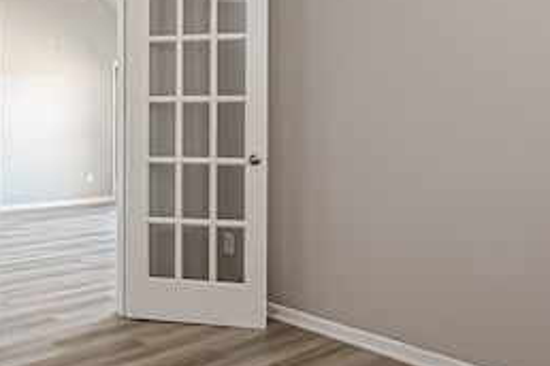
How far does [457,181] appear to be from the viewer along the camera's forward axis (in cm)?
296

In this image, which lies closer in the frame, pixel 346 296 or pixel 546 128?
pixel 546 128

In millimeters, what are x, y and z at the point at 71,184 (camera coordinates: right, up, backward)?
(-2652, -3, -7711)

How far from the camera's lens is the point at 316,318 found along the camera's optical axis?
3.59 metres

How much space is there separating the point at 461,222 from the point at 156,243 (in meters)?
1.69

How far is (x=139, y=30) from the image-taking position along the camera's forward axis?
3.48 meters

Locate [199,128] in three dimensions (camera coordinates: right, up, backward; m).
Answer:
(-0.46, 0.33, -3.58)

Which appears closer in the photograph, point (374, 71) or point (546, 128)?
point (546, 128)

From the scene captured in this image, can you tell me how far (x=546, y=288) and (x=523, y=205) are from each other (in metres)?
0.34

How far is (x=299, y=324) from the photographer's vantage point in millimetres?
3656

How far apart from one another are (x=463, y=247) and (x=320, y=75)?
1163 mm

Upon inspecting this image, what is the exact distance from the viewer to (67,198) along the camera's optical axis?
768 centimetres

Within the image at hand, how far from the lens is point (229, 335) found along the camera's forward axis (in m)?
3.45

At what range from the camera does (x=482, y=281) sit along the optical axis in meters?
2.93

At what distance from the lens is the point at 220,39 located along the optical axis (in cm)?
347

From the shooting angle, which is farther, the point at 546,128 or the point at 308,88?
the point at 308,88

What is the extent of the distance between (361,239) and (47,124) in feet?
17.6

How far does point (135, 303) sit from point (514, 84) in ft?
7.68

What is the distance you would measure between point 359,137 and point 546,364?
128cm

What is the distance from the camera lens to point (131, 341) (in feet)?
10.8

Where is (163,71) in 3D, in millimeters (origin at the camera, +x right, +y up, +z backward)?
(-679, 674, -3550)
